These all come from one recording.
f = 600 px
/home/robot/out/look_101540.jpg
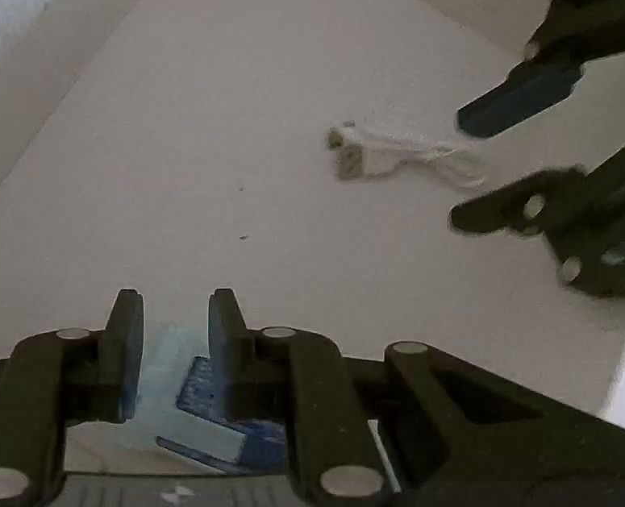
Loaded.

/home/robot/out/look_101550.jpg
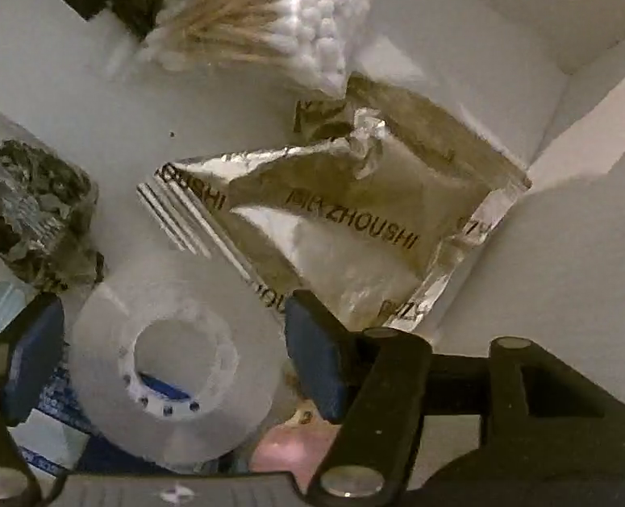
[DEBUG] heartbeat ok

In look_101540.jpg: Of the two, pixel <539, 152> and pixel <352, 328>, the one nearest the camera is pixel <352, 328>.
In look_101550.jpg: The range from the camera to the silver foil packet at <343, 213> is 0.193 m.
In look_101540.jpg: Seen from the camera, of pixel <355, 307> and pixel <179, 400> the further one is pixel <355, 307>.
